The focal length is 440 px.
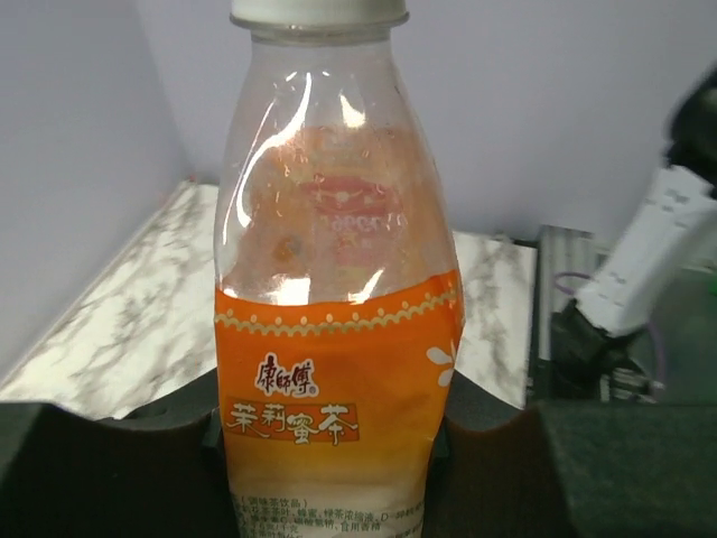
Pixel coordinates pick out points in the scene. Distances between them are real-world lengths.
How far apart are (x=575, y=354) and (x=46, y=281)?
0.77 meters

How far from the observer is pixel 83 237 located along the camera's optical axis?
28.52 inches

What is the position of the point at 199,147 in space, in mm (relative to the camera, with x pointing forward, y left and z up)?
(921, 342, 268)

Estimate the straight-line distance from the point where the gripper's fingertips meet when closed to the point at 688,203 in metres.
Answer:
0.38

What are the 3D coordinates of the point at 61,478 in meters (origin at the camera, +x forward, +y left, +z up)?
(0.038, 0.026, -0.018)

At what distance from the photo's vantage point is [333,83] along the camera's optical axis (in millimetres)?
75

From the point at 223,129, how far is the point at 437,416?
0.90m

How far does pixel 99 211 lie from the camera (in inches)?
29.32

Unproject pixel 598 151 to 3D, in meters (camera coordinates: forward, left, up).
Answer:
(0.696, -0.378, 0.196)

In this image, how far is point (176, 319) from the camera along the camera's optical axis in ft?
2.28

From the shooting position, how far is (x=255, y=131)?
0.08 meters

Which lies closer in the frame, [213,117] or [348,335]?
[348,335]

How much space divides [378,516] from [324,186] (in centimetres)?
6.0

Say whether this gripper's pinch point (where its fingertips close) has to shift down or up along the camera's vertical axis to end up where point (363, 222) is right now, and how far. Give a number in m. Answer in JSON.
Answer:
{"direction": "up", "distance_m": 0.028}

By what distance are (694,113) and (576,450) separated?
0.45m

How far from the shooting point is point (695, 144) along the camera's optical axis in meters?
0.37

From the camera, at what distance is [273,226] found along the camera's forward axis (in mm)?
75

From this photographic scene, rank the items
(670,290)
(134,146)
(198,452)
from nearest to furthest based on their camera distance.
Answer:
(198,452), (670,290), (134,146)

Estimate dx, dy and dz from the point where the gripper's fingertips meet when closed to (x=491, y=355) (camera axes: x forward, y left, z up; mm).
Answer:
(498, -197, -101)

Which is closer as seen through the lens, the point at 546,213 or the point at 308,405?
the point at 308,405

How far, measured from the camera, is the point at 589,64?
608 mm

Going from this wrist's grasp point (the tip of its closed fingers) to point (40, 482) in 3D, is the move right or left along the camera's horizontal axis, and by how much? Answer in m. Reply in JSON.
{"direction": "left", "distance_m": 0.020}

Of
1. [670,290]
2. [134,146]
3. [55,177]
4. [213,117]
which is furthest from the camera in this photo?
[213,117]

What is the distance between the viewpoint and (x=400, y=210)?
7.6cm

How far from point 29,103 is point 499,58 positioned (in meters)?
0.66

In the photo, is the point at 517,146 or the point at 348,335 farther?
the point at 517,146

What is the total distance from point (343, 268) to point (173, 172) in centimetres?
95.6
